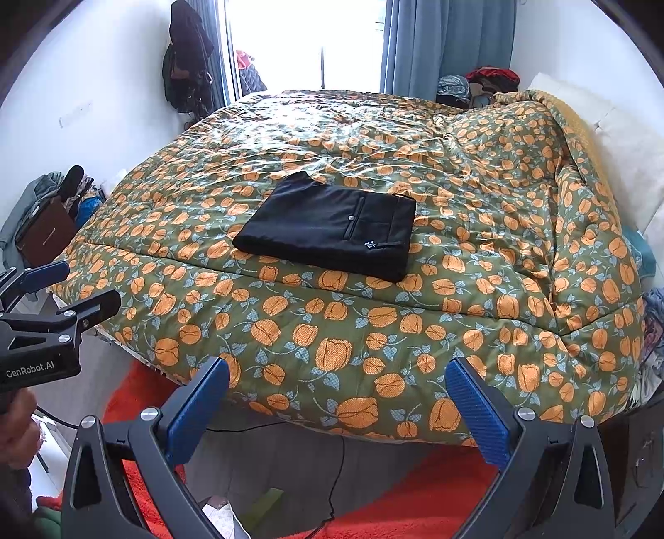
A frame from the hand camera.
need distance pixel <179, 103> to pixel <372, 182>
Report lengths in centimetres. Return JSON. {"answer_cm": 255.0}
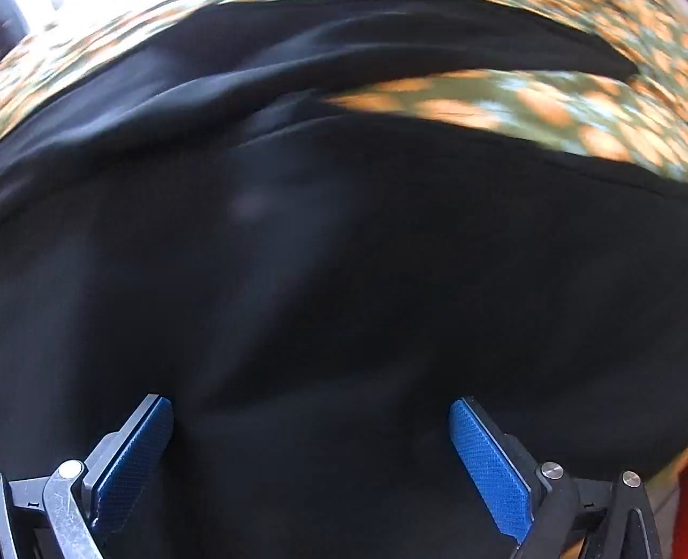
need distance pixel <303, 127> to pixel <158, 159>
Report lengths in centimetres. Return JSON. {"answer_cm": 6.8}
